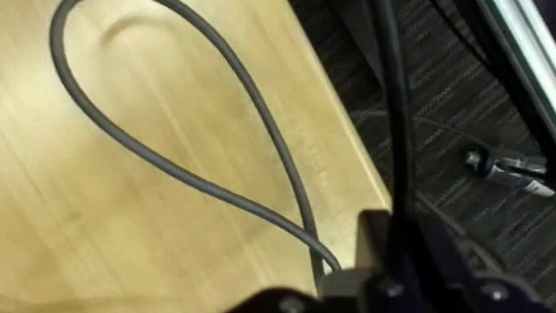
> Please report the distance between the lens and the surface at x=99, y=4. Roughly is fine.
0.4 m.
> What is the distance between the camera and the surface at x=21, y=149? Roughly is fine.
0.4 m.
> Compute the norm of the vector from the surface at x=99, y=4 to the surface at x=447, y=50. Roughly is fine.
1.1 m.
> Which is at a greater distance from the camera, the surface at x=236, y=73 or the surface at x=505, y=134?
The surface at x=505, y=134.
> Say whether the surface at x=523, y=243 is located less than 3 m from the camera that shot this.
Yes.
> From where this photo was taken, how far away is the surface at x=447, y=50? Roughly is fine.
1.4 m.
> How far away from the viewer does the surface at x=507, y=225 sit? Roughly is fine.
1.5 m.
